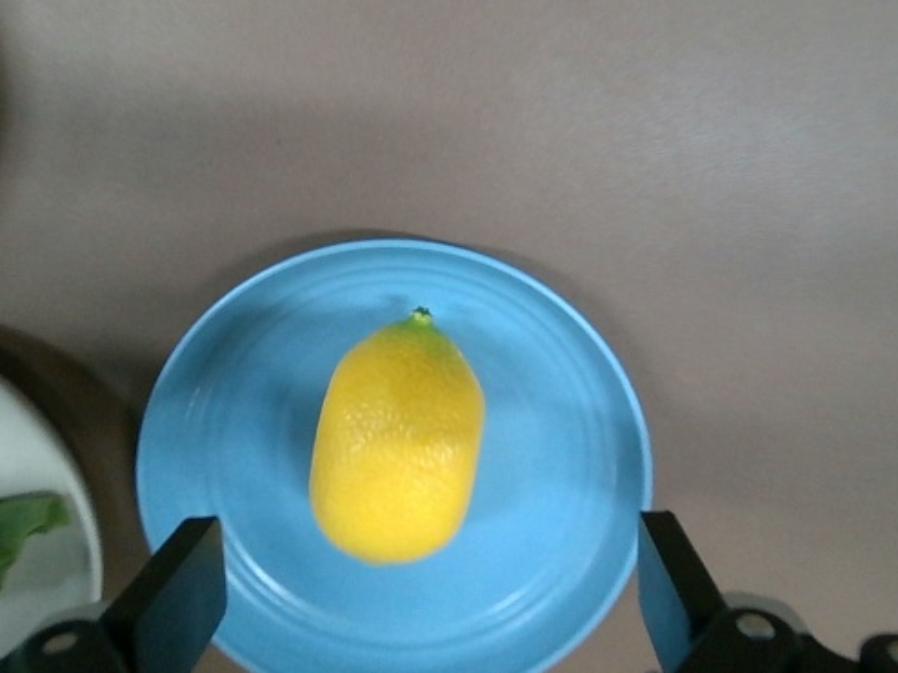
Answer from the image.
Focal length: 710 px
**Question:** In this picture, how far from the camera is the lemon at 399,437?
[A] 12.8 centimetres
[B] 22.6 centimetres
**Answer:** B

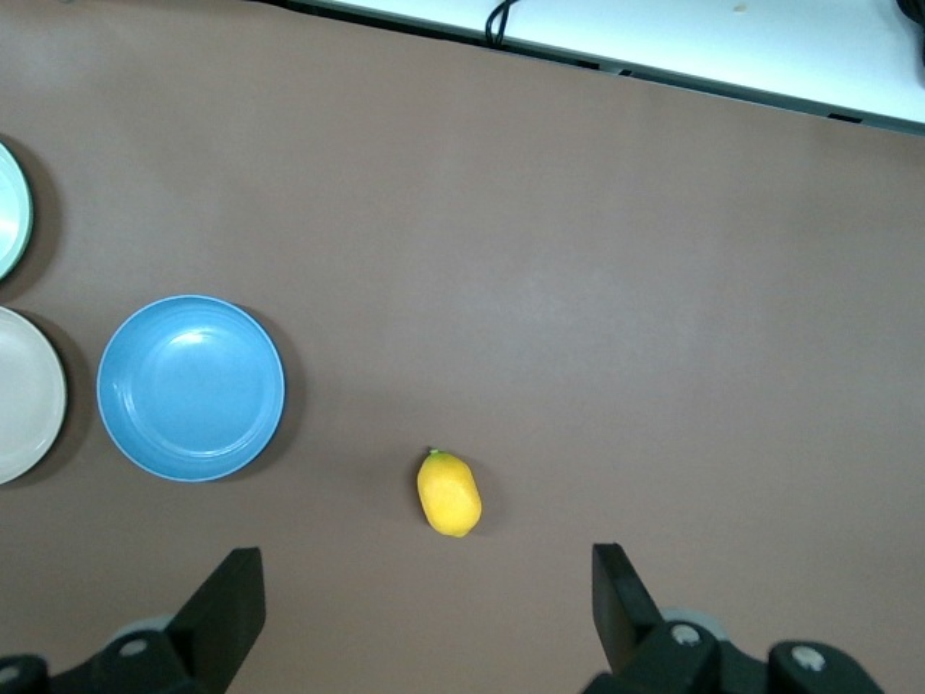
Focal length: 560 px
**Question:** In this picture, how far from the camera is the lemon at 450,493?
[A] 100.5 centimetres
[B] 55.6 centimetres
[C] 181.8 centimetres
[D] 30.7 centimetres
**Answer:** B

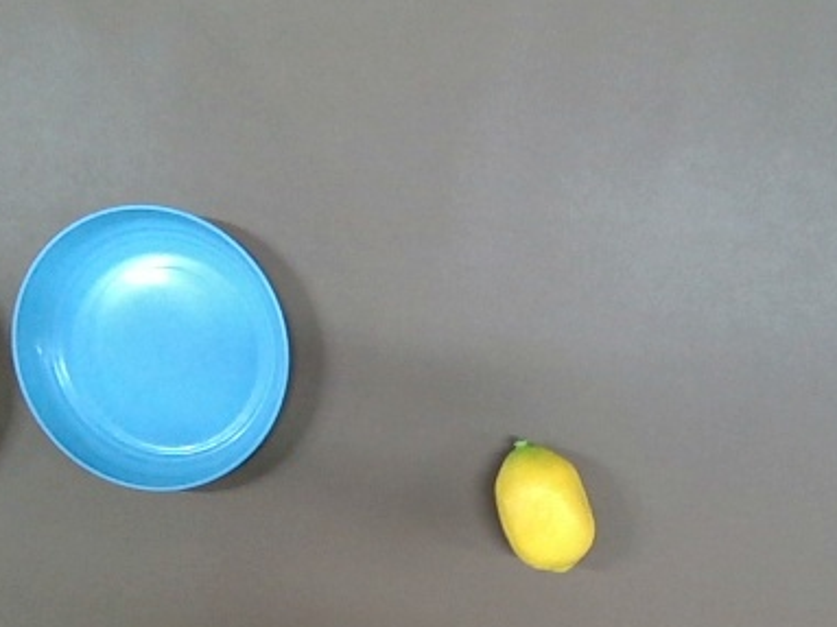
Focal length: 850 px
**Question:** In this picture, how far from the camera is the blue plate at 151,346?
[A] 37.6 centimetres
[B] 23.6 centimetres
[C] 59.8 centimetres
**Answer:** C

